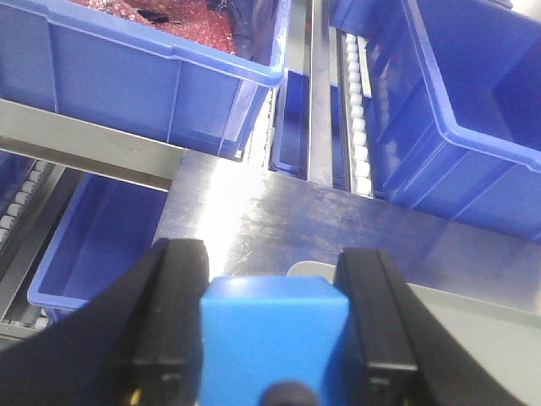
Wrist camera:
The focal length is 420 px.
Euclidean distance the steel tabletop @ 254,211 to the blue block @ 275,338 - 384 mm
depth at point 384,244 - 502 mm
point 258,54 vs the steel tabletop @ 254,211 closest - The steel tabletop @ 254,211
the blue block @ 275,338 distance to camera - 91 mm
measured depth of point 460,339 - 423 mm
